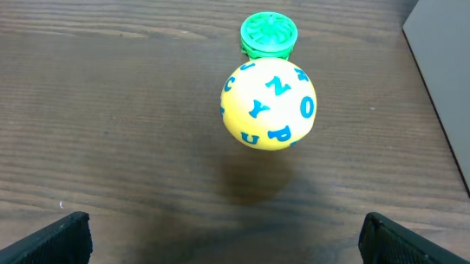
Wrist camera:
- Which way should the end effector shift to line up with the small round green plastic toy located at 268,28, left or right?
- Right
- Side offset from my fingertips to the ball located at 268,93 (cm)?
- 2.8 centimeters right
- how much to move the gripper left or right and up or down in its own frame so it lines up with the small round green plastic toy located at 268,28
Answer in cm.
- 4.3 centimeters right, 4.1 centimeters up
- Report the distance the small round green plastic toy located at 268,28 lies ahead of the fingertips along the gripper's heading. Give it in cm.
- 20.1 centimeters
